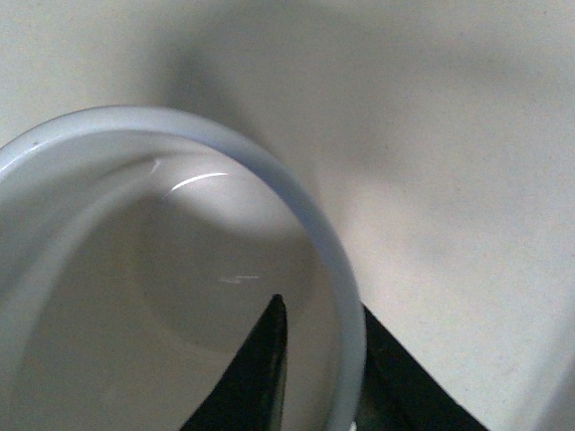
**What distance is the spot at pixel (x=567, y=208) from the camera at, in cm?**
15.0 cm

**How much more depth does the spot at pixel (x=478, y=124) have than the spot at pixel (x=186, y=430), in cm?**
9.2 cm

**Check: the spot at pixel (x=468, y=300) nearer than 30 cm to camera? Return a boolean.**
true

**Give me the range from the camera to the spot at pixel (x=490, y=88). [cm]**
15.0 cm

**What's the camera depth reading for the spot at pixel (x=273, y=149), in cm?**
15.5 cm

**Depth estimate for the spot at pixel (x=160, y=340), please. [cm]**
14.8 cm

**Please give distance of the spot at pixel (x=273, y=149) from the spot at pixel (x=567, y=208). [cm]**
11.3 cm

